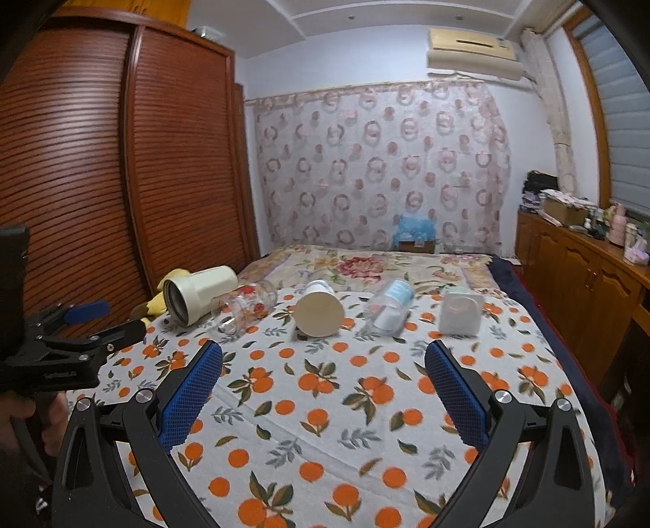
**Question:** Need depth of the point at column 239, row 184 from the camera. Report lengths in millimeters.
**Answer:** about 1343 mm

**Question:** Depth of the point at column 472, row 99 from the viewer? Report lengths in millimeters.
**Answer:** about 1448 mm

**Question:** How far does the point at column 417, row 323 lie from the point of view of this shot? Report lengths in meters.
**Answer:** about 0.353 m

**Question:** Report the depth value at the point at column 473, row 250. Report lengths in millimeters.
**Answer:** about 1903 mm

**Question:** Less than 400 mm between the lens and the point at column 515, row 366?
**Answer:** yep

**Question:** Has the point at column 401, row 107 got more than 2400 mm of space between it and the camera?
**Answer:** nope

